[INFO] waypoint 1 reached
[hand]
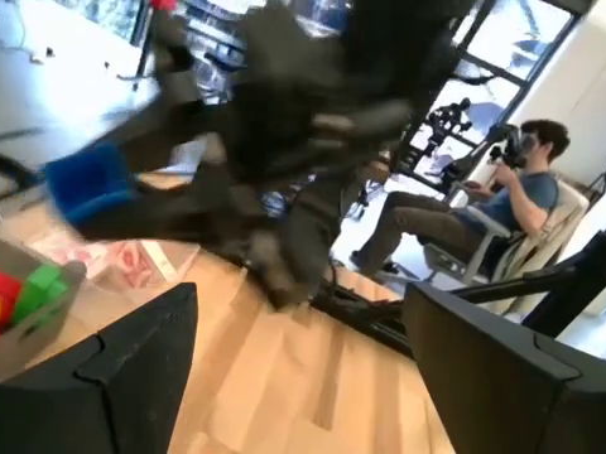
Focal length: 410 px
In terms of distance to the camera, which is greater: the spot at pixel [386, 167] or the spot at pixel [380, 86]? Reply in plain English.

Looking at the spot at pixel [386, 167] and the spot at pixel [380, 86], the one further back is the spot at pixel [386, 167].

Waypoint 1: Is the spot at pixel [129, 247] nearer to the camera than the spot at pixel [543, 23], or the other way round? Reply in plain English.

Of the spot at pixel [129, 247] and the spot at pixel [543, 23], the one nearer the lens is the spot at pixel [129, 247].

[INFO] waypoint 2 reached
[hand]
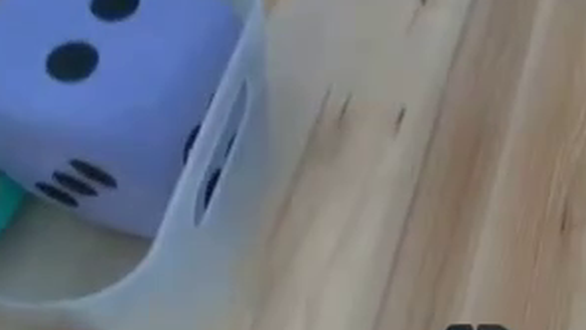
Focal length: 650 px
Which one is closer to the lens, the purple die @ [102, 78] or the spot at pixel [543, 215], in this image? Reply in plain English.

In this photo, of the purple die @ [102, 78] and the spot at pixel [543, 215], the one closer to the camera is the purple die @ [102, 78].

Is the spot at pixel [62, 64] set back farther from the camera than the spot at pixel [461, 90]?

No.

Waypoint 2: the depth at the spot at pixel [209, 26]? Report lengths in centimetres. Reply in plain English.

The z-distance from the camera to the spot at pixel [209, 26] is 24.0 cm.

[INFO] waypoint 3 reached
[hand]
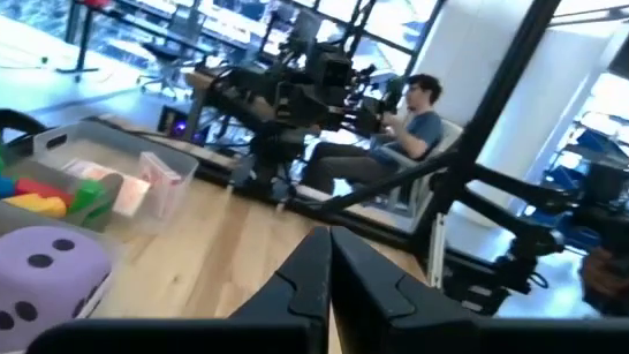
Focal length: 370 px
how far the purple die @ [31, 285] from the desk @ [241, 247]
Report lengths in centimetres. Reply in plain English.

Measured point to point, the purple die @ [31, 285] and the desk @ [241, 247] are 33.2 cm apart.

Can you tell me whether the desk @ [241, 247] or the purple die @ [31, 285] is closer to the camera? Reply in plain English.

Of the purple die @ [31, 285] and the desk @ [241, 247], the one nearer the lens is the purple die.

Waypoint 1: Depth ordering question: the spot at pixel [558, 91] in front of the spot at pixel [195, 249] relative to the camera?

No.

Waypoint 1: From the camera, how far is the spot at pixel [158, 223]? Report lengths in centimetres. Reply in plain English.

From where the picture was taken, the spot at pixel [158, 223] is about 19.7 cm away.

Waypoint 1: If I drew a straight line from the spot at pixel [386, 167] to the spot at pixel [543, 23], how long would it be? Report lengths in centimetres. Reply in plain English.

The vector from the spot at pixel [386, 167] to the spot at pixel [543, 23] has a length of 324.2 cm.

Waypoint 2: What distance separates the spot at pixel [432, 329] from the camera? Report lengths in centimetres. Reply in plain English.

Measured from the camera, the spot at pixel [432, 329] is 25.1 cm away.

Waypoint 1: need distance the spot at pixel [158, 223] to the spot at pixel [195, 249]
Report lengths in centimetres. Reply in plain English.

The direct distance between the spot at pixel [158, 223] and the spot at pixel [195, 249] works out to 31.7 cm.

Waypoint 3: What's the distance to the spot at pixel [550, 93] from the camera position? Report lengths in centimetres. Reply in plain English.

The spot at pixel [550, 93] appears at a camera distance of 393.5 cm.

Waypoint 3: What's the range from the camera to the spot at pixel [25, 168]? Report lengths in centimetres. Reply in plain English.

As far as I can tell, the spot at pixel [25, 168] is 45.0 cm from the camera.

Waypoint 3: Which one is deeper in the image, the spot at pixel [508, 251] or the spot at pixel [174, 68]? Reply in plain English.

Of the two, the spot at pixel [174, 68] and the spot at pixel [508, 251], the farther is the spot at pixel [174, 68].

